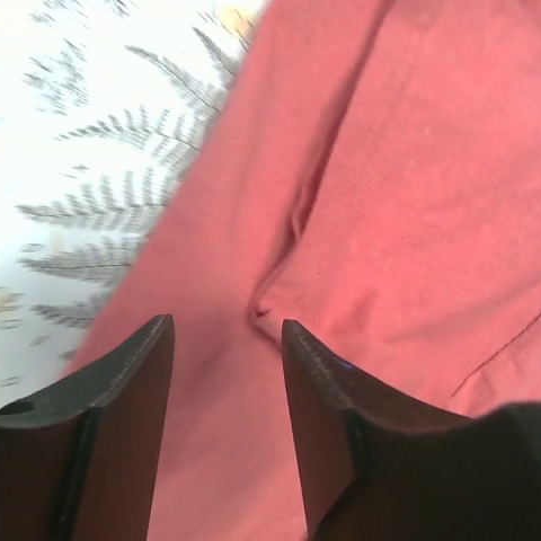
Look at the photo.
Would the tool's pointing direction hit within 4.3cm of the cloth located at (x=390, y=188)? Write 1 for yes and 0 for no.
0
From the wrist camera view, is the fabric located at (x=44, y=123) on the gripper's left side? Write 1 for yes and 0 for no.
1
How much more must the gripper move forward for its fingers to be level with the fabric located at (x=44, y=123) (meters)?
~0.061m
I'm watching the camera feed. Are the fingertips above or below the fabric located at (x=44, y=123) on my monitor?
below
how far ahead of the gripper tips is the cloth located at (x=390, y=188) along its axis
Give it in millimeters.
~79mm
